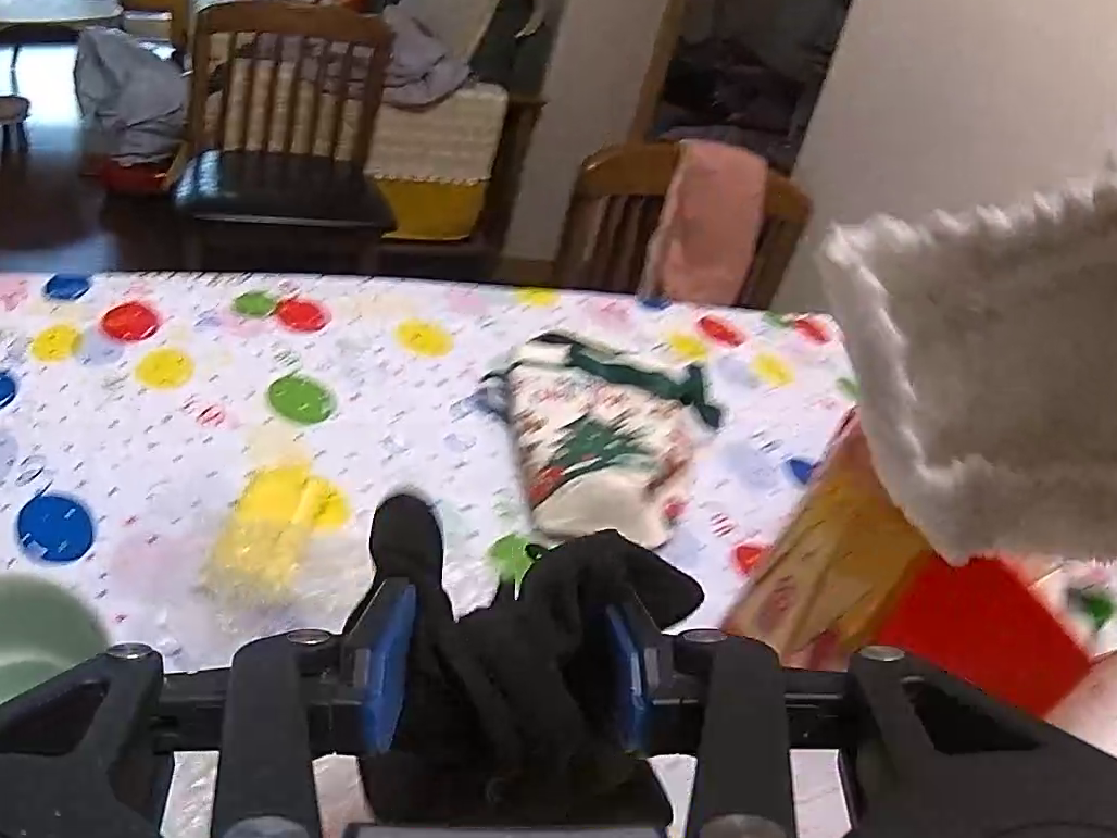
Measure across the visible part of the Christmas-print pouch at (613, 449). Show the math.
Real size ~ 11.9 cm
Endpoints: (504, 422), (688, 469)
Size in pixels = sqrt((688 - 504)**2 + (469 - 422)**2) = 190 px
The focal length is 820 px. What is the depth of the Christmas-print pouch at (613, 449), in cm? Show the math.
Distance = focal length * real size / size in pixels = 820 * 11.9 / 190 = 51.4 cm
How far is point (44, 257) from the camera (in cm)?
197.4
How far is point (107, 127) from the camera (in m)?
2.165
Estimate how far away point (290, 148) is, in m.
1.766
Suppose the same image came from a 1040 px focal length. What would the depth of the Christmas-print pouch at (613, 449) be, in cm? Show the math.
Distance = focal length * real size / size in pixels = 1040 * 11.9 / 190 = 65.1 cm
